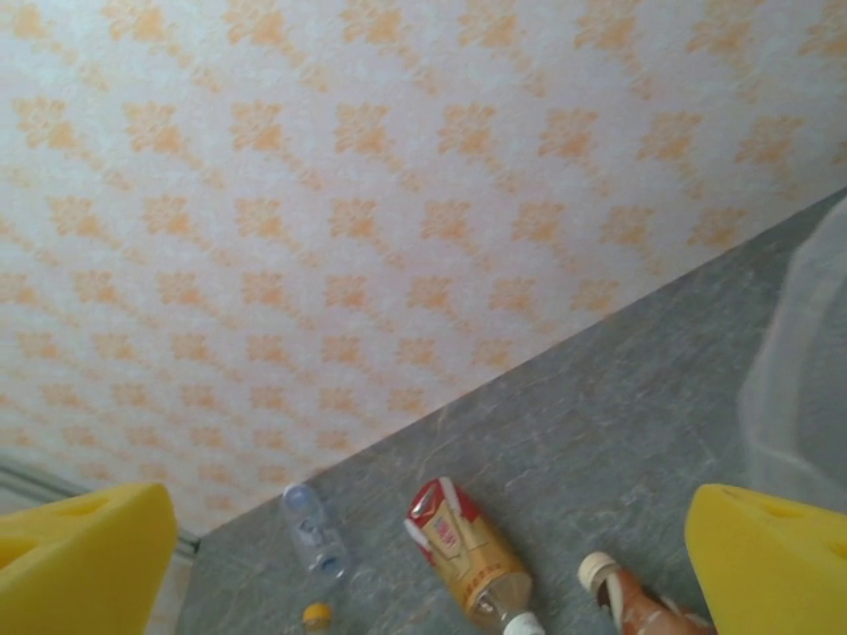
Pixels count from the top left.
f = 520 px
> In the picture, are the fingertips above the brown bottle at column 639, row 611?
yes
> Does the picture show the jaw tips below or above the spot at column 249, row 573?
above
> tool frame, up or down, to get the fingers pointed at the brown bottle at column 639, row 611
down
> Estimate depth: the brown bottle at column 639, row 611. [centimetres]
36.3
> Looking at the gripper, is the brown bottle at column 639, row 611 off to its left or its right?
right
